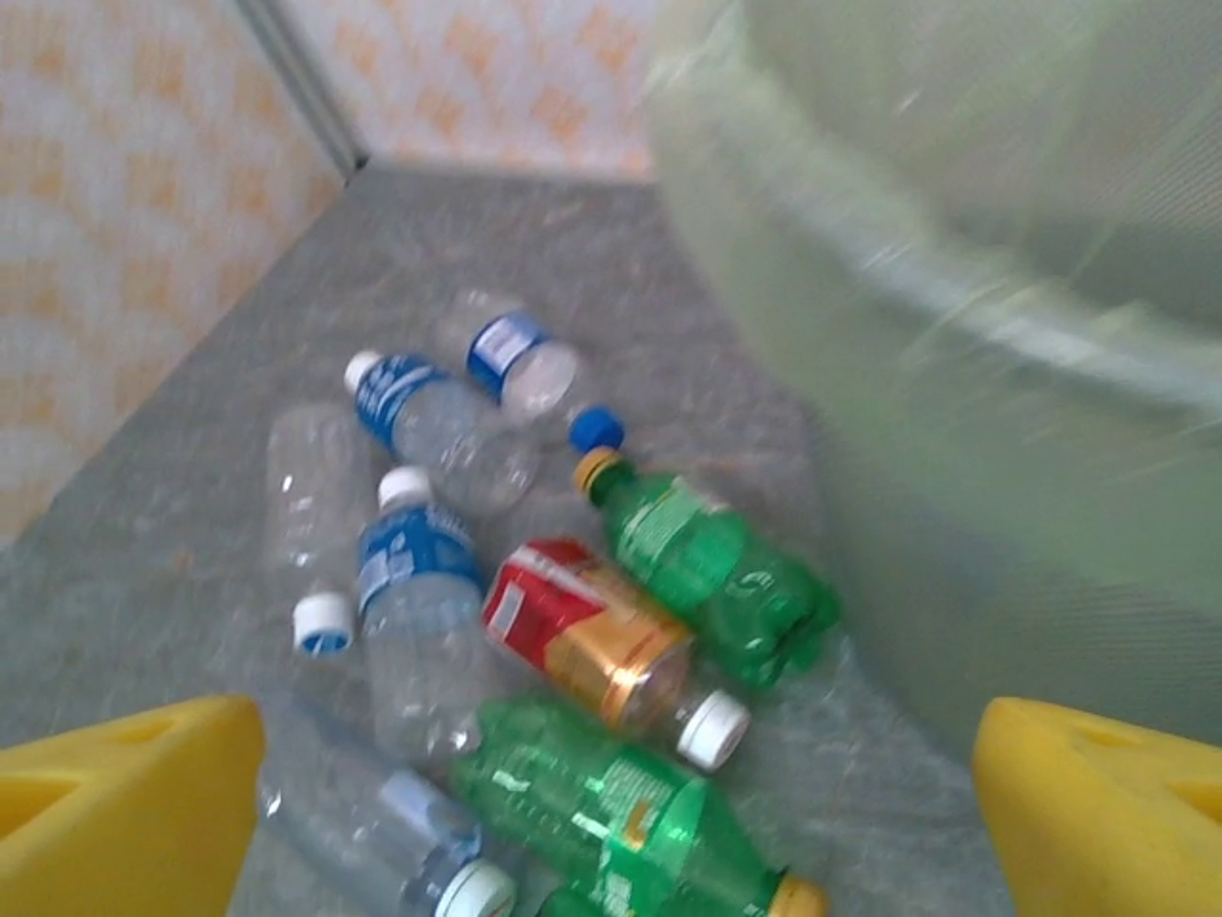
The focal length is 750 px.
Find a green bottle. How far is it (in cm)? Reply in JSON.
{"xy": [757, 610], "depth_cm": 32.3}
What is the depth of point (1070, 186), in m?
0.307
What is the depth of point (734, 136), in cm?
14.1
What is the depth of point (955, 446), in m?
0.116
